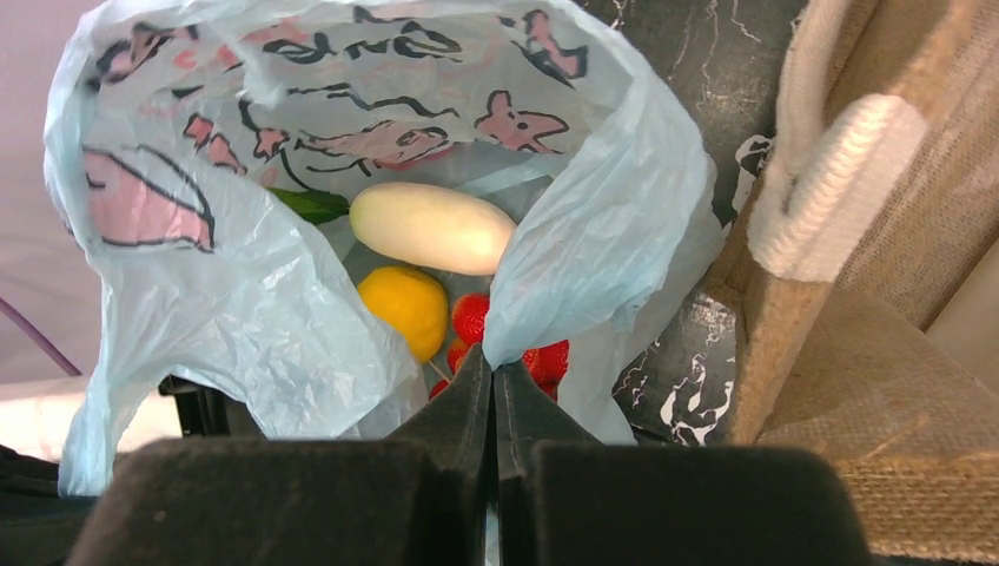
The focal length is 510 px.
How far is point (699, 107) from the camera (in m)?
0.320
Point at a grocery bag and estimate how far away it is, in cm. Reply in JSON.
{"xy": [223, 99], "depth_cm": 20.7}
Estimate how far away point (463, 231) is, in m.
0.355
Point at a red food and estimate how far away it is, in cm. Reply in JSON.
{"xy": [469, 311], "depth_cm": 34.5}
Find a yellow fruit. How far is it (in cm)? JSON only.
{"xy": [404, 297], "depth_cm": 37.8}
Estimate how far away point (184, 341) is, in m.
0.221
